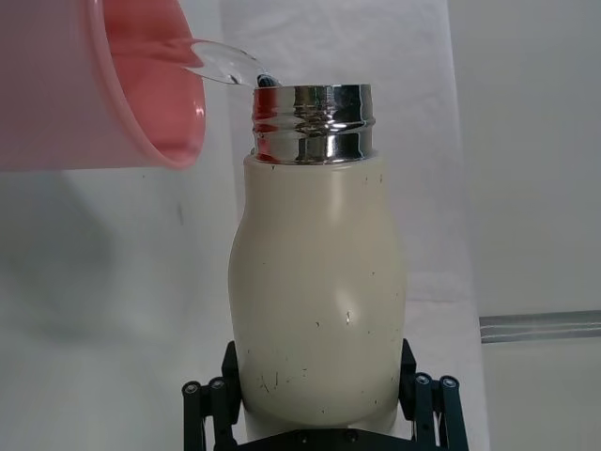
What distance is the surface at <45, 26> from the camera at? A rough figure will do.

4 inches.

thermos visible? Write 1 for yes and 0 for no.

1

